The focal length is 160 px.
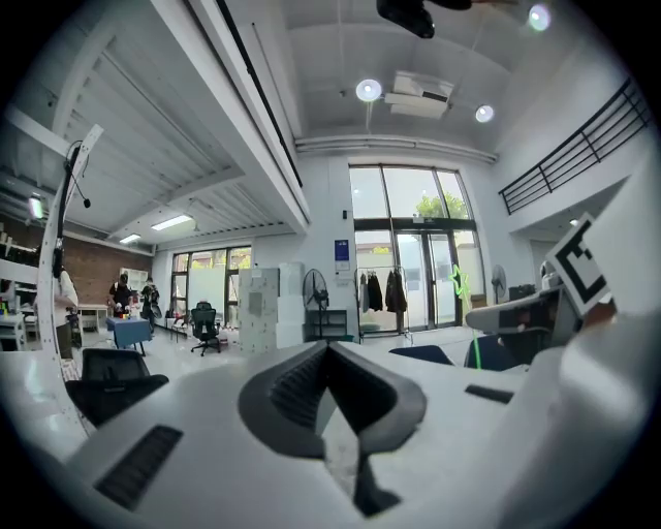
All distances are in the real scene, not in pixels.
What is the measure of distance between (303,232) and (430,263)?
10.179 feet

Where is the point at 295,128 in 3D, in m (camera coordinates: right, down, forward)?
(-0.805, -3.321, 3.032)

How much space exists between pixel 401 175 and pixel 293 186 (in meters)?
3.360

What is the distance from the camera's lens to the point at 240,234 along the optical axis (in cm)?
347.9

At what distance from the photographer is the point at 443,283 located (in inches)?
130.42

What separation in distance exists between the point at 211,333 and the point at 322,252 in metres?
2.981

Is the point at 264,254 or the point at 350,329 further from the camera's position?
the point at 264,254

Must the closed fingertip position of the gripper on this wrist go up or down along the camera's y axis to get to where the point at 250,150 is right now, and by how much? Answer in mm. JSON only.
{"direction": "up", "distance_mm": 1099}

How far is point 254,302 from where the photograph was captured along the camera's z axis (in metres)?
2.822

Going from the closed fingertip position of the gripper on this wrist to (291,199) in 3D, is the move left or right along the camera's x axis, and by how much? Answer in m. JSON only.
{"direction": "left", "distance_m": 0.605}

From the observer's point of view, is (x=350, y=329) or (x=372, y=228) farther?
(x=372, y=228)

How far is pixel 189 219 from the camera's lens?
1.967 meters

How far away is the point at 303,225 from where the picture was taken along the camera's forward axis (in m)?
3.050

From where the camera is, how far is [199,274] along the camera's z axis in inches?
150.78

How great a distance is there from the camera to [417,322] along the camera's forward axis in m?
3.256

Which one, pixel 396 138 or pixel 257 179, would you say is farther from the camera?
pixel 396 138

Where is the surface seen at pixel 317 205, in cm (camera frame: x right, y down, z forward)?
(-27.2, -142.3, 354.7)

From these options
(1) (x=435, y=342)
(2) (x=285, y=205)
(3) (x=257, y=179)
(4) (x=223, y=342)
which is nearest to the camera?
(3) (x=257, y=179)

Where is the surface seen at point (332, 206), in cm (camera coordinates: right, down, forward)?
(6.9, -138.7, 352.6)

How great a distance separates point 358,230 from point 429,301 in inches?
93.63

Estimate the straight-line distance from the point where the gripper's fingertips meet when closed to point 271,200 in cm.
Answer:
232.5

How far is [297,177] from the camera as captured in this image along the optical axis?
3.267 metres

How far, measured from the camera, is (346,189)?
3587mm

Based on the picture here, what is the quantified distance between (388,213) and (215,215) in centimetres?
392.0

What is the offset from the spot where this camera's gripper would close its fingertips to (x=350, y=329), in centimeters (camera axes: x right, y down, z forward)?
(43.6, 126.9, 295.3)

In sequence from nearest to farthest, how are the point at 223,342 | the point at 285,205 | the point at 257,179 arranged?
the point at 257,179, the point at 285,205, the point at 223,342

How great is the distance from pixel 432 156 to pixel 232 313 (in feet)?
23.176
